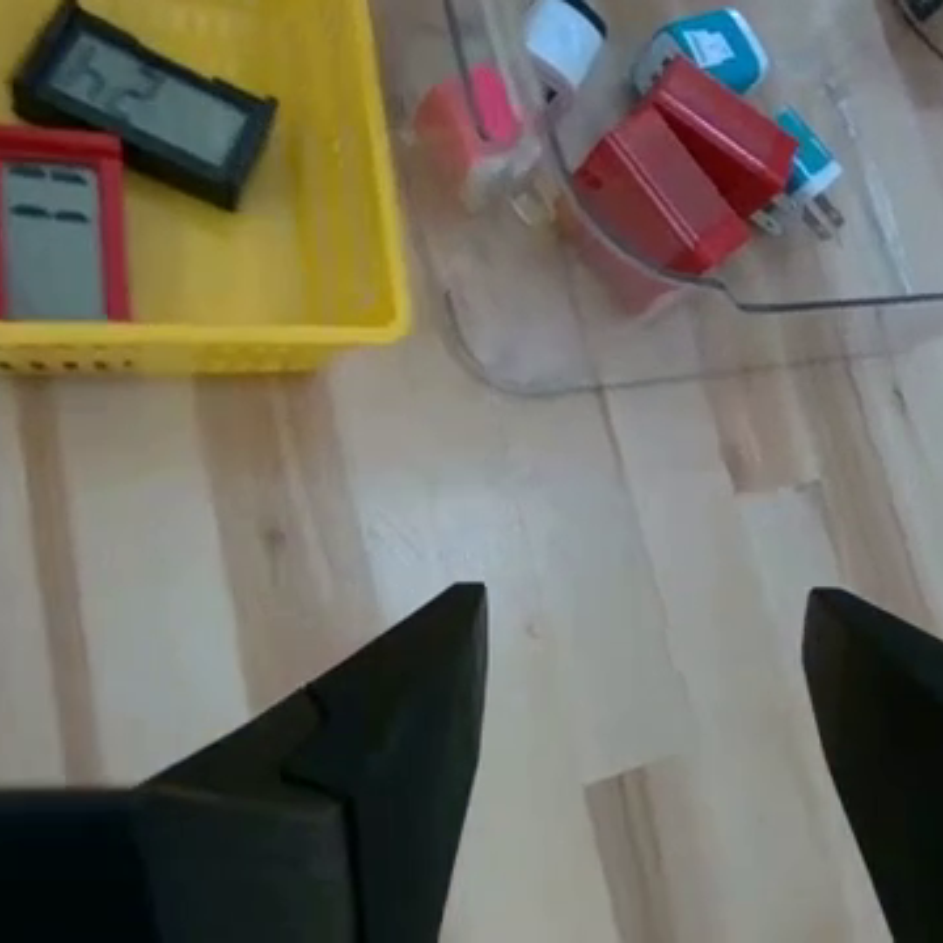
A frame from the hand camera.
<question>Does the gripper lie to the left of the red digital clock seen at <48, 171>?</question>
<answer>no</answer>
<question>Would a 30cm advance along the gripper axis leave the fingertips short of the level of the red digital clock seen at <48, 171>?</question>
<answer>no</answer>
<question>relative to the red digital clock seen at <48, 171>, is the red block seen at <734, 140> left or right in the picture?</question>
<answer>right</answer>
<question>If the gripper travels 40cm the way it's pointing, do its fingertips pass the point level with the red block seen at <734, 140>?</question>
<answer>yes</answer>
